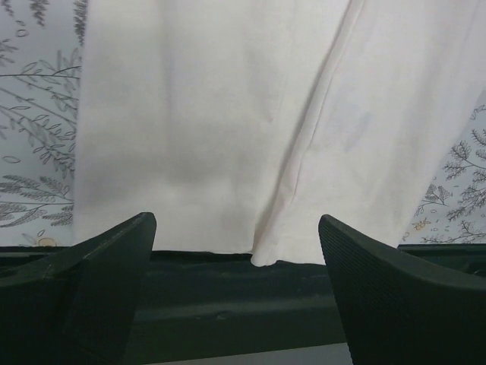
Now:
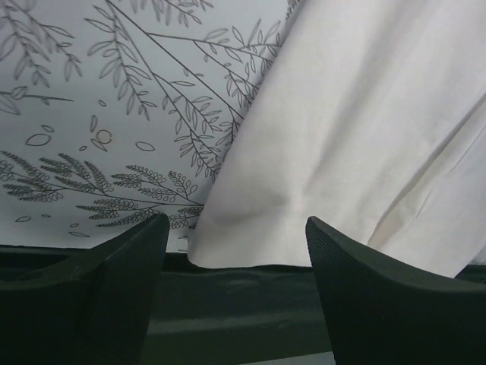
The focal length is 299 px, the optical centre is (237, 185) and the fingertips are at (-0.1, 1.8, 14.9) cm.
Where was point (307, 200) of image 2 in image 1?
[175, 189]
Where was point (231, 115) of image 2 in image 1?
[71, 126]
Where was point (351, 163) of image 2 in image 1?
[201, 150]
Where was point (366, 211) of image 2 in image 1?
[241, 194]
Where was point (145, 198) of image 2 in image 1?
[29, 200]
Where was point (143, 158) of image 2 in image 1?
[13, 169]
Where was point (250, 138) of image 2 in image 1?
[85, 140]
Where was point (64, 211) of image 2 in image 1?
out of view
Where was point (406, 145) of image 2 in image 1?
[250, 127]
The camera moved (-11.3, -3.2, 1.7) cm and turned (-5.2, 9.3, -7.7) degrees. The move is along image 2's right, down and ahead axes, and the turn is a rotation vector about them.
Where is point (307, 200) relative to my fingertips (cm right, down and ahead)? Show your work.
Same point in image 1: (175, 189)
Lens distortion: small
Corrected for the turn = (175, 189) rotated by (5.2, -9.3, 7.7) degrees = (124, 149)
Disparity in x = 124 - 307 = -183 px
Pixels from centre = 124 - 237 = -113 px
Depth = (focal length * move right - pixels from centre * move ahead) / disparity = (299 * (-11.3) - (-113) * 1.7) / (-183) = (-3378.7 - (-192.1)) / (-183) = -3186.6 / (-183) = 17.4 cm
Right of the camera = (x - centre x) * depth / focal length = (307 - 237) * 17.4 / 299 = 4.1 cm
Down from the camera = (y - centre y) * depth / focal length = (200 - 185) * 17.4 / 299 = 0.9 cm
From the fingertips = (right, down, depth) - fingertips = (4.1, 0.9, 17.4) - (-0.1, 1.8, 14.9) = (4.2, -0.9, 2.5) cm
Between the fingers? no
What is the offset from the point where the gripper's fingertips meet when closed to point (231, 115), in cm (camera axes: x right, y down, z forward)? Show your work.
Same point in image 1: (71, 126)
Lens distortion: small
Corrected for the turn = (71, 126) rotated by (5.2, -9.3, 7.7) degrees = (8, 60)
Disparity in x = 8 - 231 = -223 px
Pixels from centre = 8 - 237 = -229 px
Depth = (focal length * move right - pixels from centre * move ahead) / disparity = (299 * (-11.3) - (-229) * 1.7) / (-223) = (-3378.7 - (-389.3)) / (-223) = -2989.4 / (-223) = 13.4 cm
Right of the camera = (x - centre x) * depth / focal length = (231 - 237) * 13.4 / 299 = -0.3 cm
Down from the camera = (y - centre y) * depth / focal length = (115 - 185) * 13.4 / 299 = -3.1 cm
From the fingertips = (right, down, depth) - fingertips = (-0.3, -3.1, 13.4) - (-0.1, 1.8, 14.9) = (-0.2, -4.9, -1.5) cm
Between the fingers? no
